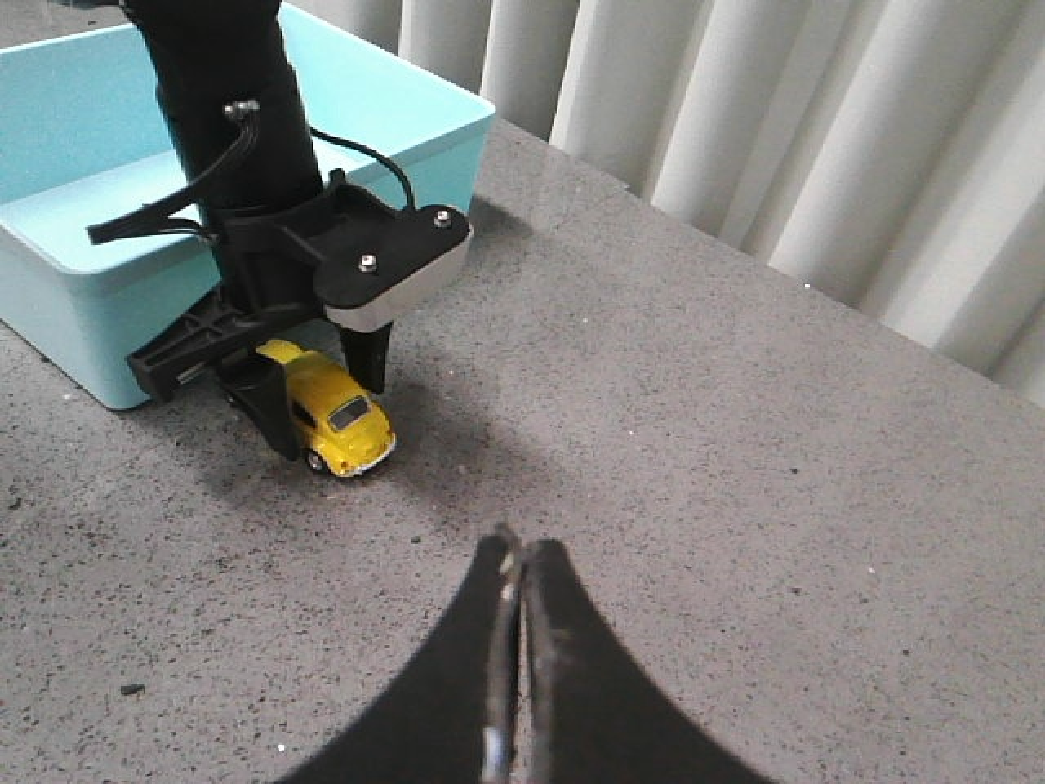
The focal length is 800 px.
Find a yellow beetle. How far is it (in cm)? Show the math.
Location: (343, 425)
Edge pixels: (307, 350), (362, 472)
Size in pixels = sqrt((362 - 307)^2 + (472 - 350)^2) = 134 px
Actual size ≈ 7.4 cm
Distance from the camera = focal length * actual size / size in pixels = 800 * 7.4 / 134 = 44.2 cm
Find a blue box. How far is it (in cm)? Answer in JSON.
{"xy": [85, 142], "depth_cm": 57.3}
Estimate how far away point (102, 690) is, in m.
0.329
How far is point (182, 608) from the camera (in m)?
0.361
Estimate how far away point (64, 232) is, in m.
0.535
